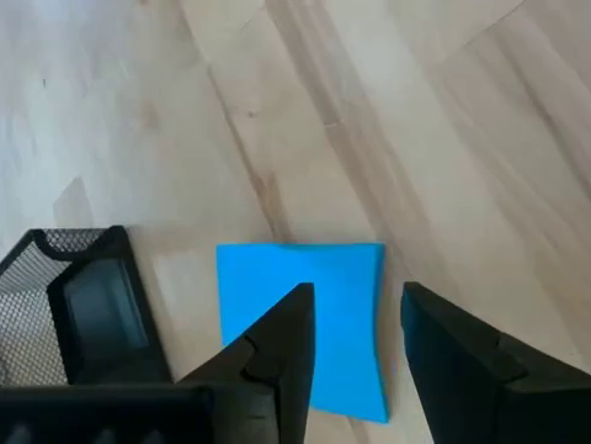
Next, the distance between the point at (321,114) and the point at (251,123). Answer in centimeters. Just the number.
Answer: 4.0
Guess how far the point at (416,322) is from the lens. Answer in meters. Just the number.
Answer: 0.089
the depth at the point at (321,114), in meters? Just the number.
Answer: 0.169
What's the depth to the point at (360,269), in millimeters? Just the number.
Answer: 147
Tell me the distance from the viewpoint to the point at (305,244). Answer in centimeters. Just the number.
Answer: 16.1
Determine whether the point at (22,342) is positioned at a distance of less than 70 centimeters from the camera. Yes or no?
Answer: Yes
